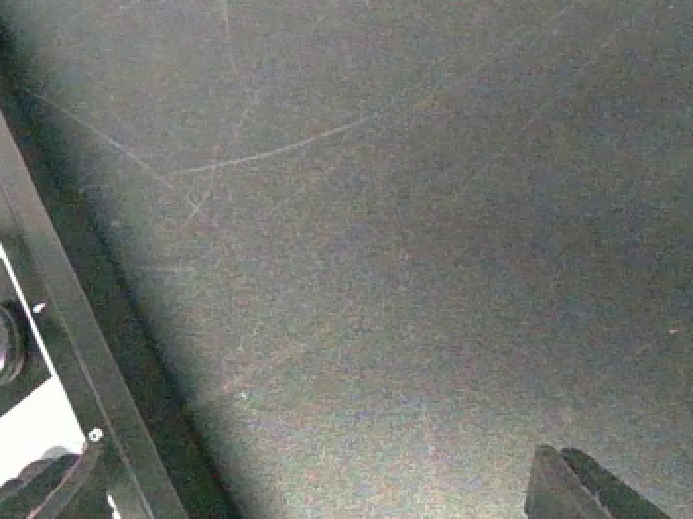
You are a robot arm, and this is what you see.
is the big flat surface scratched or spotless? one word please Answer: scratched
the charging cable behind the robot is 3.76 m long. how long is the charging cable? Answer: the charging cable is 3.76 m long.
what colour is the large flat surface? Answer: dark gray
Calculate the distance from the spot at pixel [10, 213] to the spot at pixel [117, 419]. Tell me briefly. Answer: Somewhere around 2.1 inches.
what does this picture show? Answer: a close view of a worn, dark flat surface with a black frame along the left and gripper tips poking in at the bottom.
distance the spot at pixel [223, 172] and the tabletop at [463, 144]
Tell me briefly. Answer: They're about 2.1 inches apart.
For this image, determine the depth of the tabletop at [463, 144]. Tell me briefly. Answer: 5.6 inches or so.
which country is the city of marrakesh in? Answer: morocco
